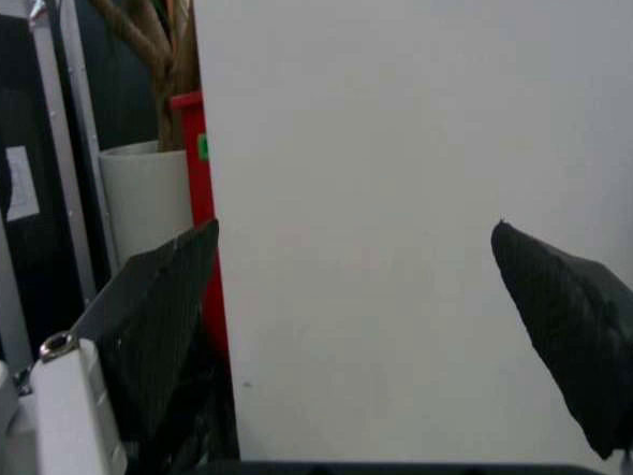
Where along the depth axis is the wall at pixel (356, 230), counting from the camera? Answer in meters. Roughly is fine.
Approx. 0.50 meters.
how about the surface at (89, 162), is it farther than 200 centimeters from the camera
No.
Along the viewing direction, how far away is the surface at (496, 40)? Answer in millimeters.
Approx. 399 millimeters.
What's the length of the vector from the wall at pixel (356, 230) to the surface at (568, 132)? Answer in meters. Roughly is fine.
Approx. 0.27 meters.
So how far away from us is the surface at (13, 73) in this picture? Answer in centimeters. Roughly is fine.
Approx. 69 centimeters.
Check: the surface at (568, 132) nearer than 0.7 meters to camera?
Yes.
